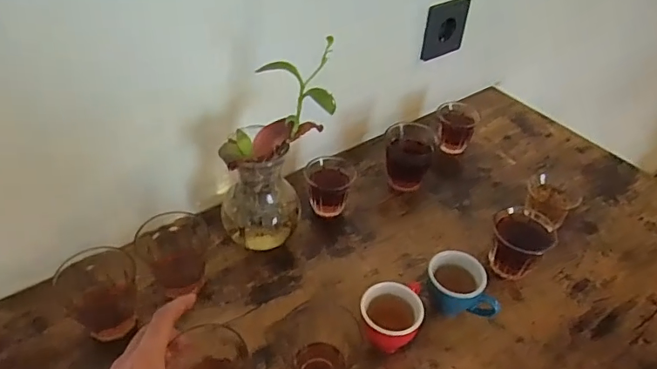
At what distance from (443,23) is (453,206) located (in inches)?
11.18

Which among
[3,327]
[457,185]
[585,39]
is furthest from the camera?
[585,39]

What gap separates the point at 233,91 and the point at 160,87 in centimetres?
8.3

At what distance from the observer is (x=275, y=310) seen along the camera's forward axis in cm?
57.8

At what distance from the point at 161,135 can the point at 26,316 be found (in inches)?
9.88

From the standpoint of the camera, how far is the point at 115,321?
0.54 metres

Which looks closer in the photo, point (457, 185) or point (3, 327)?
point (3, 327)

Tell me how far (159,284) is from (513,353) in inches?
15.46

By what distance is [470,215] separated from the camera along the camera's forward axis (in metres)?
0.70

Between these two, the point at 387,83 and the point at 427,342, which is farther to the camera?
the point at 387,83

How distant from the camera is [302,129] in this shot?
56.3 cm

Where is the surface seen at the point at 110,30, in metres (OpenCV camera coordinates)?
(-0.244, -0.173, 0.562)

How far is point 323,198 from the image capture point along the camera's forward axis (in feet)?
2.22

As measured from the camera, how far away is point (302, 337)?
1.777ft

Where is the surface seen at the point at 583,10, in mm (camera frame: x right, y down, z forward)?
(908, -623, 1796)

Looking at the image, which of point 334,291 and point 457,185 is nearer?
point 334,291

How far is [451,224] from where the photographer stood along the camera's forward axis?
0.69 metres

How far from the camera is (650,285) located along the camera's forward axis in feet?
2.05

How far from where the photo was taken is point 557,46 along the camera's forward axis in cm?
192.1

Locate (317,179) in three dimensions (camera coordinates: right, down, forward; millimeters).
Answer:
(-15, -6, 681)

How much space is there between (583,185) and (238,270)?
0.52 metres

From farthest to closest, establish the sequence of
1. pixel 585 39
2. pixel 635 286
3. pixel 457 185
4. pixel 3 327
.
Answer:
pixel 585 39, pixel 457 185, pixel 635 286, pixel 3 327

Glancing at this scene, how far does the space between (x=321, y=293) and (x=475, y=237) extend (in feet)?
0.74
